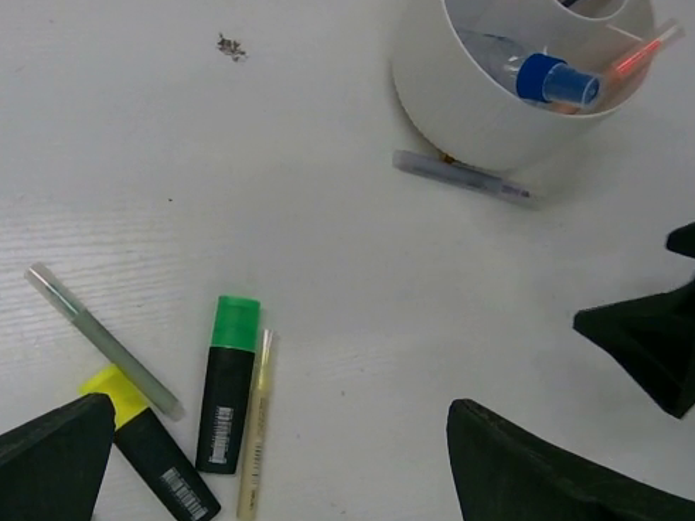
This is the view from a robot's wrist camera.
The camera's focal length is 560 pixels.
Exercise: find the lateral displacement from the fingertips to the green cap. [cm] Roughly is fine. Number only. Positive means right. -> -3
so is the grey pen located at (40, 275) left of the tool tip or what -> yes
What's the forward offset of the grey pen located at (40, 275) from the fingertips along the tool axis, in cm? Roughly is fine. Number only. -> 15
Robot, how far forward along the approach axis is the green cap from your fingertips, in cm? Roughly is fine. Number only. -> 13
